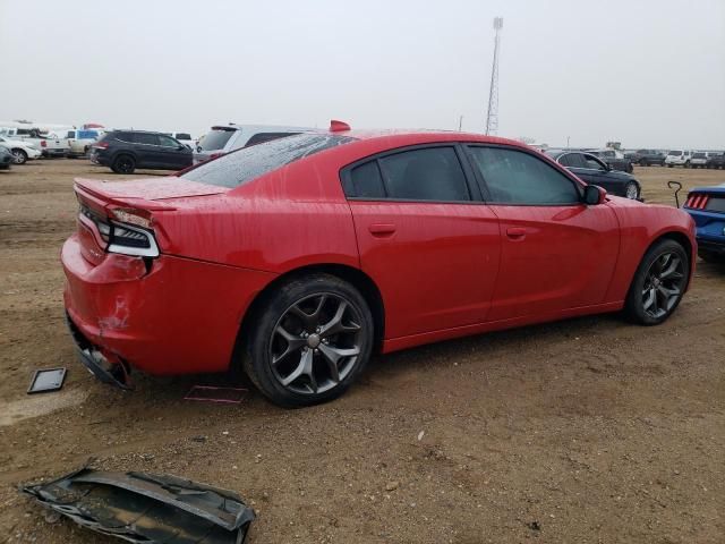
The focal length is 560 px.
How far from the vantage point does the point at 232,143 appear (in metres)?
10.2

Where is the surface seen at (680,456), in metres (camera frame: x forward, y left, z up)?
(2.68, -1.51, -0.88)

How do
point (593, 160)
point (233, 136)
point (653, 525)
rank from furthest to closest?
point (593, 160)
point (233, 136)
point (653, 525)

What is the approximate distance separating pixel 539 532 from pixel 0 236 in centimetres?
787

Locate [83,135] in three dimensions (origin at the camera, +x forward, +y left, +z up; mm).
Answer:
(33531, 16652, 8140)

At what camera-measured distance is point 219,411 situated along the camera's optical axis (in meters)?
2.95

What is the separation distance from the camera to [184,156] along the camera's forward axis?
2133 cm

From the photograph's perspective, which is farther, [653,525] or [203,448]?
[203,448]

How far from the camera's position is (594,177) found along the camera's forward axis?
13.6m

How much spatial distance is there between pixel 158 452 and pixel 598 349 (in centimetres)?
300

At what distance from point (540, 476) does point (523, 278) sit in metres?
1.47

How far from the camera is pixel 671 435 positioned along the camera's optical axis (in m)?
2.86

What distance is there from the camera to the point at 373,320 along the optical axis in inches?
126

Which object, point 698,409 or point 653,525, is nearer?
point 653,525

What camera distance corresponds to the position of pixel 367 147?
10.5 feet

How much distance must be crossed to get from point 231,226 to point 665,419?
8.18 feet

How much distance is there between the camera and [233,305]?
2.69 m

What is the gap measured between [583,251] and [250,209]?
94.4 inches

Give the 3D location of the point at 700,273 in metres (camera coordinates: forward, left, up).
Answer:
(6.68, -4.02, -0.02)

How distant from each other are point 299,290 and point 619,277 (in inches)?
104

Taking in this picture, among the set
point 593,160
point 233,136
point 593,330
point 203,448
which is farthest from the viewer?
point 593,160

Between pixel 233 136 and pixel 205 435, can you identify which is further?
pixel 233 136

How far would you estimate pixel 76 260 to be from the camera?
2.92 meters
